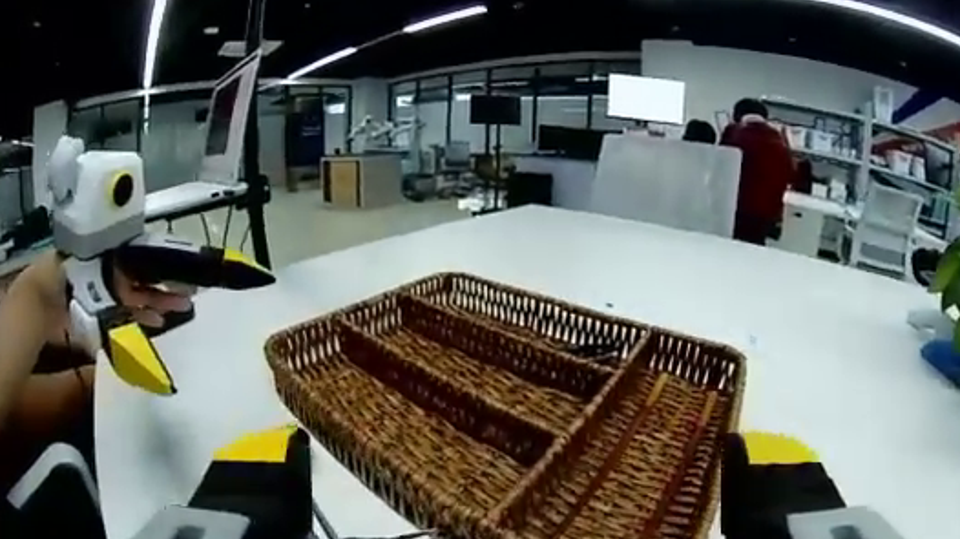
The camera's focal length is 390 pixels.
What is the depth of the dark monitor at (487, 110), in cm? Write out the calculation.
True span ≈ 50.8 cm
Endpoints: (469, 110), (521, 110)
Span in the image = 521 - 469 = 52 px
Distance from the camera = focal length * true span / span in the image = 390 * 50.8 / 52 = 381.0 cm
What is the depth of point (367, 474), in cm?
21.2
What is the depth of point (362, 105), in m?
5.327
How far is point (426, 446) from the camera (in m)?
0.258
